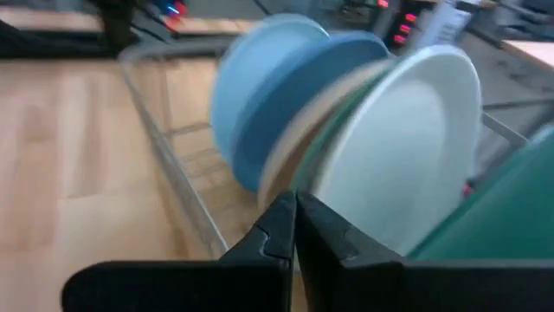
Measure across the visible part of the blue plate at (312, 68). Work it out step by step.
Actual span ≈ 15.2 cm
Opposite edges: (232, 163), (360, 32)
Span in the image = sqrt((360 - 232)^2 + (163 - 32)^2) = 183 px
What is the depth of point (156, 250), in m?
0.27
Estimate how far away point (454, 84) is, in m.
0.22
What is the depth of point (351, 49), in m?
0.22
